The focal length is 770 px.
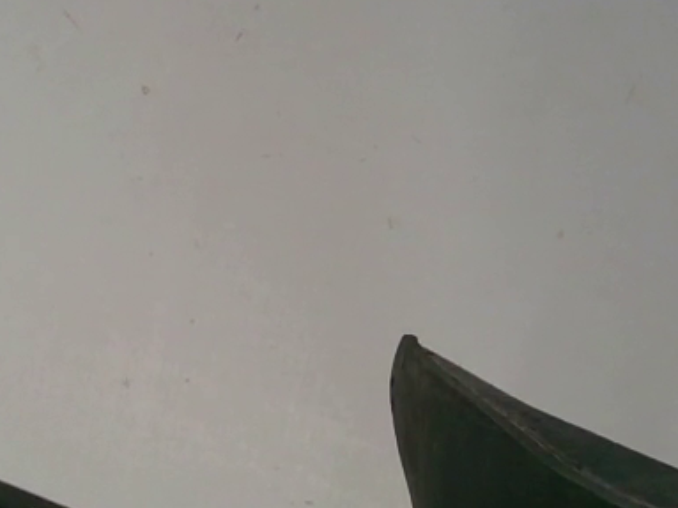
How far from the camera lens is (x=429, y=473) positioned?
0.433 feet

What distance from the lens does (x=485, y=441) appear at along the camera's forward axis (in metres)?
0.109

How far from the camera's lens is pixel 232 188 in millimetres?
395

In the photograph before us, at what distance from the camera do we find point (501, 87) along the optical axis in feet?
1.222

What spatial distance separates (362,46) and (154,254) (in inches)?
5.90

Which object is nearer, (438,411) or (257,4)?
(438,411)

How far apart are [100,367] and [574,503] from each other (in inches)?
14.52

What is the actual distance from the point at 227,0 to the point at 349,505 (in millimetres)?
267

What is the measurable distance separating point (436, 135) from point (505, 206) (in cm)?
4.6

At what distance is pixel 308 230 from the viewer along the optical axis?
0.392 m

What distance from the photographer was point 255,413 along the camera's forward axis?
40.6cm

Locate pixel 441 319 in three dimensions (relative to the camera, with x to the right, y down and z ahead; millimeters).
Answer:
(47, 32, 387)

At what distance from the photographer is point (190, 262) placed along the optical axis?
402 millimetres

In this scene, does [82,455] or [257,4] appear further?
[82,455]

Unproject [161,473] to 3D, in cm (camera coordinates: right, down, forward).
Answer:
(-10.0, 12.4, 41.9)

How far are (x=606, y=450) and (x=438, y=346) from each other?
289 mm

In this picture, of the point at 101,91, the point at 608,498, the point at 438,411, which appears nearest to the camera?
the point at 608,498

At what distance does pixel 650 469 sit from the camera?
9.6cm

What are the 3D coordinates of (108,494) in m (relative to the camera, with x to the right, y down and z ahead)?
(-0.133, 0.141, 0.425)

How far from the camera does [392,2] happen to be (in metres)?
0.374

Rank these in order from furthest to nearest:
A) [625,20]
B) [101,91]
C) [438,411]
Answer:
[101,91], [625,20], [438,411]

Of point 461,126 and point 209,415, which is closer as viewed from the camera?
point 461,126

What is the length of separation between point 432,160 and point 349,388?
12.1cm
